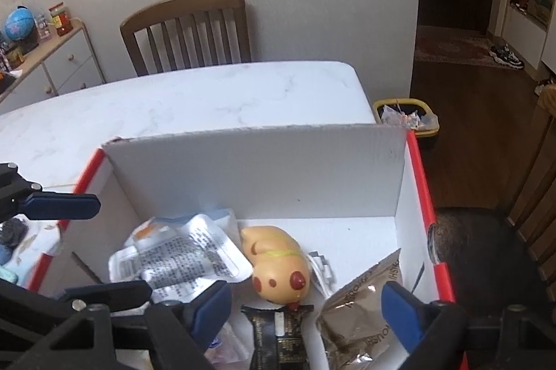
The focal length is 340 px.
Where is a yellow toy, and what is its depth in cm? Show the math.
Position in the image: (281, 278)
Edges: (253, 270), (303, 255)
Apparent size = √((303 − 253)² + (270 − 255)²) = 52 px
Actual size ≈ 4.0 cm
Depth = focal length × actual size / apparent size = 340 × 4.0 / 52 = 26.2 cm
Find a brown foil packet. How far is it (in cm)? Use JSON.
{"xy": [281, 356], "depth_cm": 22.5}
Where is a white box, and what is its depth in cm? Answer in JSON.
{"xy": [347, 190], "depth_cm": 31.0}
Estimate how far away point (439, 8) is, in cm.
235.7
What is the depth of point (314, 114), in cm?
46.1
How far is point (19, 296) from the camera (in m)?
0.102
